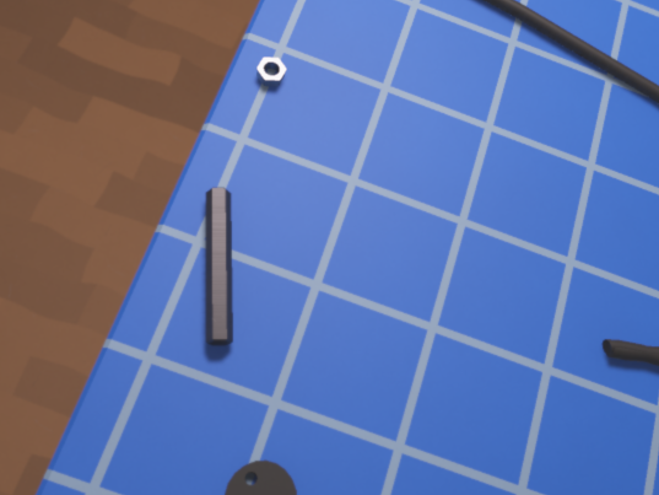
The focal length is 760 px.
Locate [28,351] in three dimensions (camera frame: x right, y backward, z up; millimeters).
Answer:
(-425, -1078, -148)

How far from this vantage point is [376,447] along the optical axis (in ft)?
0.836

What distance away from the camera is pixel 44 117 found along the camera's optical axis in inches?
47.67

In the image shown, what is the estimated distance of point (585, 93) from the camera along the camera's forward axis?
0.323 m

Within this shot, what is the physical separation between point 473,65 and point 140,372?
18.1 cm

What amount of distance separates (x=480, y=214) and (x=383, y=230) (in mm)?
40

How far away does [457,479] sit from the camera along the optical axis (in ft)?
0.839

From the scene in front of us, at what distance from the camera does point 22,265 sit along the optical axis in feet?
3.676

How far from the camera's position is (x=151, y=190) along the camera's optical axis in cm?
119.6

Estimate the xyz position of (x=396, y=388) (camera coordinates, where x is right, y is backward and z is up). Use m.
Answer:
(0.023, -0.263, -0.049)

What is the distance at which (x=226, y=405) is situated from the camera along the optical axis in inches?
9.91

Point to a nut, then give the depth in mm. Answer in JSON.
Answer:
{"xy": [274, 65], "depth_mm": 299}

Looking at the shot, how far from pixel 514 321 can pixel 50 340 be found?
93.9cm

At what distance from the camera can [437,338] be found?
0.273 meters
